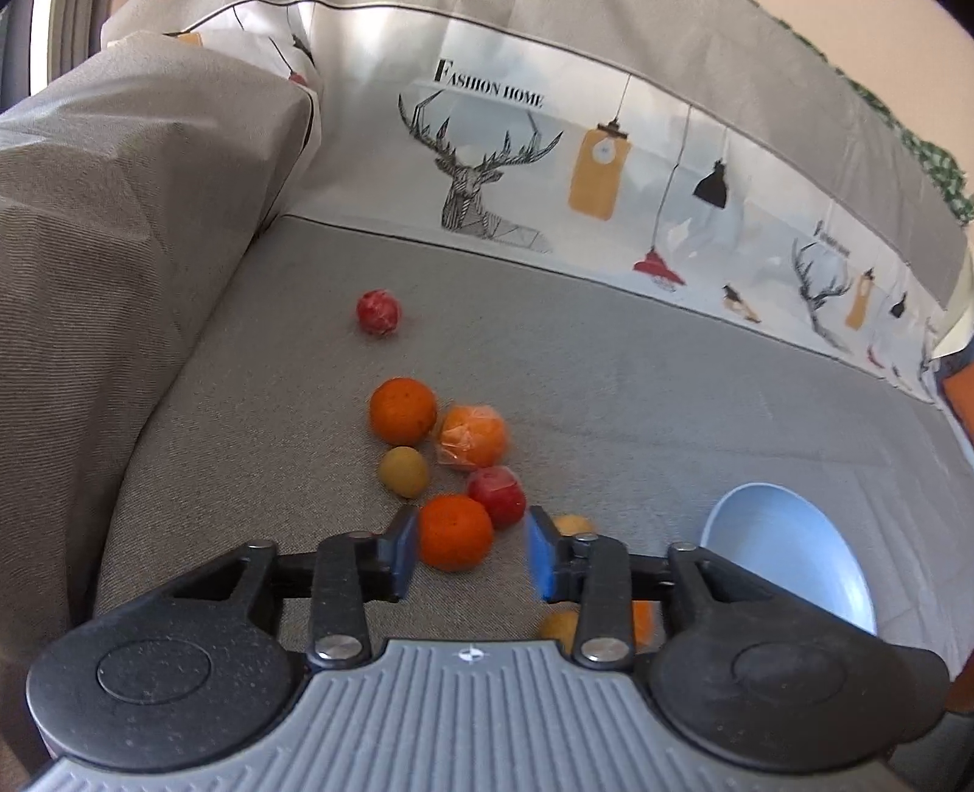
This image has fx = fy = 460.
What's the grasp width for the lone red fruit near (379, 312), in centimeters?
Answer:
3.0 centimeters.
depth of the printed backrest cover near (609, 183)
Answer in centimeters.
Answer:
49.3 centimeters.
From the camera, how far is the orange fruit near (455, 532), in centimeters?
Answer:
20.5 centimeters.
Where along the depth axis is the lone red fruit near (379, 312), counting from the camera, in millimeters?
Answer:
297 millimeters.
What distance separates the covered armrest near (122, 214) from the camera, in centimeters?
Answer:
13.4 centimeters.
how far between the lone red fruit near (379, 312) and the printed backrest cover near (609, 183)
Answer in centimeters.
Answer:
36.8 centimeters.
